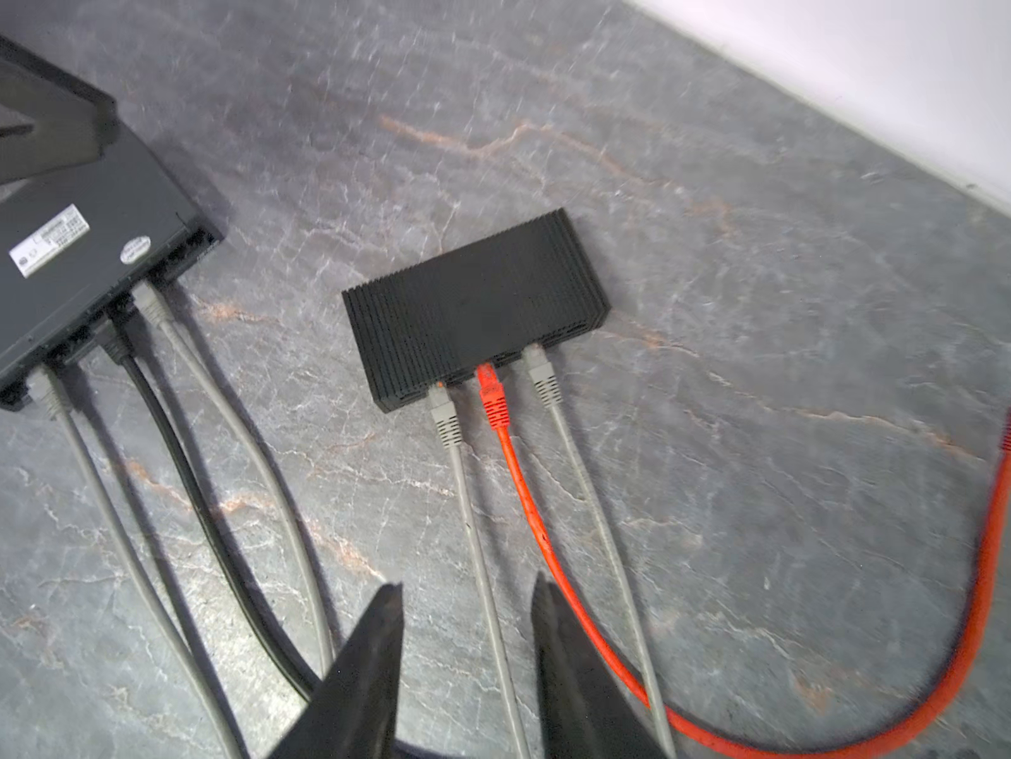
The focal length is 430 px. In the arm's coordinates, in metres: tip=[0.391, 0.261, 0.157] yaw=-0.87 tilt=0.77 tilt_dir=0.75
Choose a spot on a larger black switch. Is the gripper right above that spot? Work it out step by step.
Larger black switch: at (50, 290)
Going straight down, the gripper lands at: (474, 549)
Error right in the image ≈ -0.251 m
Error up in the image ≈ 0.136 m
Image right, in the arm's axes = (cos(yaw), sin(yaw)) = (cos(-0.87), sin(-0.87)) = (0.645, -0.764)
Image up, in the arm's axes = (-sin(yaw), cos(yaw)) = (0.764, 0.645)
Move = error right × image right + error up × image up = -0.251 × (0.645, -0.764) + 0.136 × (0.764, 0.645) = (-0.058, 0.279) m
New position = tip + move = (0.391, 0.261) + (-0.058, 0.279) = (0.333, 0.540) m
Length of the move = √((-0.058)² + 0.279²) = 0.285 m
Lined up (within 0.02 m)? 0.285 ≥ 0.02, so no
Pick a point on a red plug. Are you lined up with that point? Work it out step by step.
Red plug: at (493, 394)
Going straight down, the gripper lands at: (474, 549)
Error right in the image ≈ 0.011 m
Error up in the image ≈ 0.075 m
Image right, in the arm's axes = (cos(yaw), sin(yaw)) = (cos(-0.87), sin(-0.87)) = (0.645, -0.764)
Image up, in the arm's axes = (-sin(yaw), cos(yaw)) = (0.764, 0.645)
Move = error right × image right + error up × image up = 0.011 × (0.645, -0.764) + 0.075 × (0.764, 0.645) = (0.064, 0.040) m
New position = tip + move = (0.391, 0.261) + (0.064, 0.040) = (0.455, 0.301) m
Length of the move = √(0.064² + 0.040²) = 0.075 m
Lined up (within 0.02 m)? 0.075 ≥ 0.02, so no
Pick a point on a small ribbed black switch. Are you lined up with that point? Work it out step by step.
Small ribbed black switch: at (474, 315)
Going straight down, the gripper lands at: (474, 549)
Error right in the image ≈ 0.002 m
Error up in the image ≈ 0.115 m
Image right, in the arm's axes = (cos(yaw), sin(yaw)) = (cos(-0.87), sin(-0.87)) = (0.645, -0.764)
Image up, in the arm's axes = (-sin(yaw), cos(yaw)) = (0.764, 0.645)
Move = error right × image right + error up × image up = 0.002 × (0.645, -0.764) + 0.115 × (0.764, 0.645) = (0.089, 0.073) m
New position = tip + move = (0.391, 0.261) + (0.089, 0.073) = (0.480, 0.334) m
Length of the move = √(0.089² + 0.073²) = 0.115 m
Lined up (within 0.02 m)? 0.115 ≥ 0.02, so no
